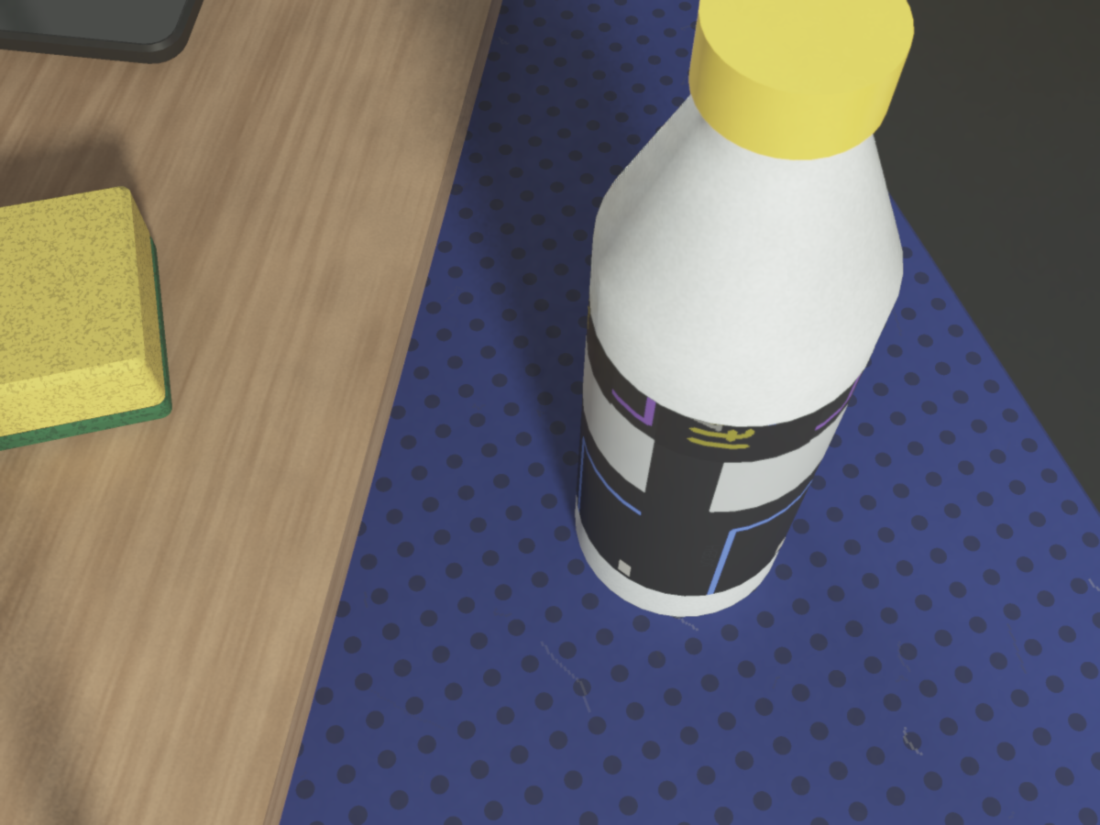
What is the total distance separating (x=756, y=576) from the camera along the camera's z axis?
0.29m

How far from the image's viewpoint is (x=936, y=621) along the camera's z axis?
30.1 centimetres

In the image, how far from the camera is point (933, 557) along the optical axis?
1.016ft

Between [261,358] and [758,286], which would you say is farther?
[261,358]

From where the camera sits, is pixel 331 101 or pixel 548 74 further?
pixel 548 74

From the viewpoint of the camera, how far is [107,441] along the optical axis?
308 millimetres

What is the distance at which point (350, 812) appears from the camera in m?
0.28

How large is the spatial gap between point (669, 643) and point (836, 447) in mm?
75

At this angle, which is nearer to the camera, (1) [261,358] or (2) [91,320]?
(2) [91,320]

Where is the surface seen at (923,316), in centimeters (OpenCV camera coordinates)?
(11.1, -2.9, 34.7)

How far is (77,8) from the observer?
0.38 metres

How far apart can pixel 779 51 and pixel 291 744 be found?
19.6 cm

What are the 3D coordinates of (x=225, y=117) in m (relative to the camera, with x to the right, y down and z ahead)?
(-0.101, -0.092, 0.363)

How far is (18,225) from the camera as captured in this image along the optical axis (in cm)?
30.8

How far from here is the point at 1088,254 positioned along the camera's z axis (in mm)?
1481

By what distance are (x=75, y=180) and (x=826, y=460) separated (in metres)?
0.24

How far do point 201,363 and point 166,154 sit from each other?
0.08 m
